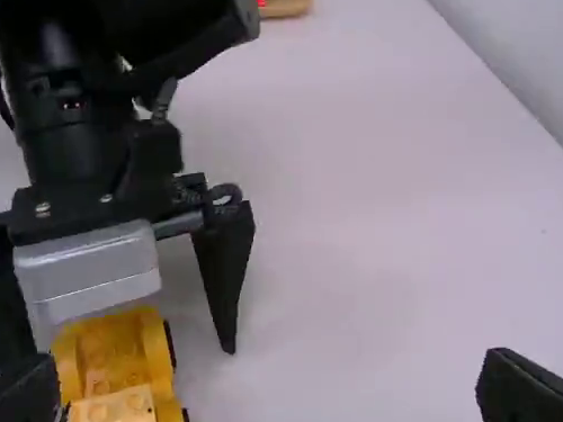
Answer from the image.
### Does the surface at (x=32, y=416) appear deeper in the image than the surface at (x=294, y=95)?
No.

### Which sits further from the lens, the surface at (x=353, y=418) or the surface at (x=307, y=105)?
surface at (x=307, y=105)

### Camera distance of the surface at (x=307, y=96)? Measure in inches. Roughly is fine.
16

### Compute the depth of the surface at (x=544, y=132) in camera coordinates. Measure in inches. Roughly is fine.
17

### What's the distance to the surface at (x=96, y=86) from the camera position? Measure in inches. Roughly is fine.
7

### If I drew a straight line from the surface at (x=96, y=86) to the surface at (x=32, y=416), how long would it be? Measure in inches. Roughly is fine.
6

